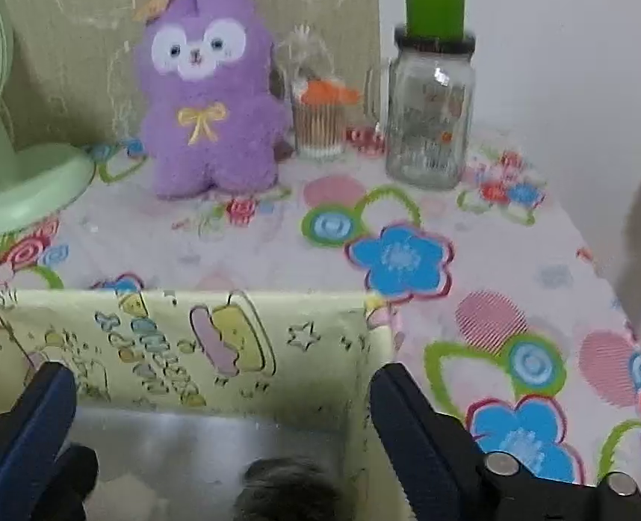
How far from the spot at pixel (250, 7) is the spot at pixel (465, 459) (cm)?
43.8 centimetres
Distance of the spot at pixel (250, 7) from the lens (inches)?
15.8 inches
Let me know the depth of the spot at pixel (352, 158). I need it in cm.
46.4 centimetres
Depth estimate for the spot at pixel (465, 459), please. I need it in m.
0.081 metres
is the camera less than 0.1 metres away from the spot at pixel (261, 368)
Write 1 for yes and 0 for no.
0
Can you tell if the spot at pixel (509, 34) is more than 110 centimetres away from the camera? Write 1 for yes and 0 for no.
0
